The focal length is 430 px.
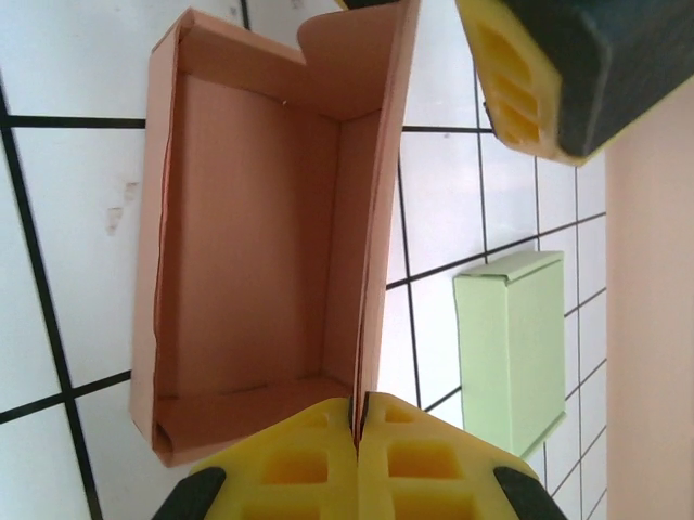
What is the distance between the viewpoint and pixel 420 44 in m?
0.286

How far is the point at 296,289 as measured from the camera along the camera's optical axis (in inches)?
8.82

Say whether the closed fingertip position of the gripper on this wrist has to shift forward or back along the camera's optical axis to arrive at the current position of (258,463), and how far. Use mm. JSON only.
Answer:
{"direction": "back", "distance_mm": 27}

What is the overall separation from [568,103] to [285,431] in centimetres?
6.8

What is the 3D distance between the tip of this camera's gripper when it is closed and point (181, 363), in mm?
121

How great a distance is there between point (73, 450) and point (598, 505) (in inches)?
26.81

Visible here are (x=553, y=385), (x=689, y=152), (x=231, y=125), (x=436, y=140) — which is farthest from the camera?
(x=689, y=152)

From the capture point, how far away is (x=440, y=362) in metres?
0.321

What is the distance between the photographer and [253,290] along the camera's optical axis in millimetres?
208

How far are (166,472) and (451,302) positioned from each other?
22.0cm

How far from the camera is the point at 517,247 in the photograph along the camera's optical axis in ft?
1.291

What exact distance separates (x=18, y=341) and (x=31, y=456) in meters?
0.042

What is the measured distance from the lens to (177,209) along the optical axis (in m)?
0.181

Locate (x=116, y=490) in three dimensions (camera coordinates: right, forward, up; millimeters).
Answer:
(-94, 173, -92)

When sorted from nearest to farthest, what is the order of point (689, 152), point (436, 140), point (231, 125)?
point (231, 125), point (436, 140), point (689, 152)

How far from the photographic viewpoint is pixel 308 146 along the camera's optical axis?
22.1cm

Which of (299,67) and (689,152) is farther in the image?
(689,152)

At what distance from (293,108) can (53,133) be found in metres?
0.104

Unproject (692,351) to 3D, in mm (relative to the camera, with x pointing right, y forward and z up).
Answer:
(442, 542, -111)

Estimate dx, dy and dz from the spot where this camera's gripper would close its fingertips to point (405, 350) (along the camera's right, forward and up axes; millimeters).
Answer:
(38, 198, -24)

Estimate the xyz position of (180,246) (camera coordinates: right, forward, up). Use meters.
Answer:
(-0.071, 0.183, 0.008)

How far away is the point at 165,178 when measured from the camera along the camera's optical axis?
0.518 ft

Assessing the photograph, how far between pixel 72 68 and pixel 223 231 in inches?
3.25

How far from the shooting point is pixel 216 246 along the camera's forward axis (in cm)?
19.4

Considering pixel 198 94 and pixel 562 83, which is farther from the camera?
pixel 198 94

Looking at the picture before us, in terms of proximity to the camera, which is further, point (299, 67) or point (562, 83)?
point (299, 67)

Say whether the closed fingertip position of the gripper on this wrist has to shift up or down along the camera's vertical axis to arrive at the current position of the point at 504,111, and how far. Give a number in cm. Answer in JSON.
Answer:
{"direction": "up", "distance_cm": 6.5}
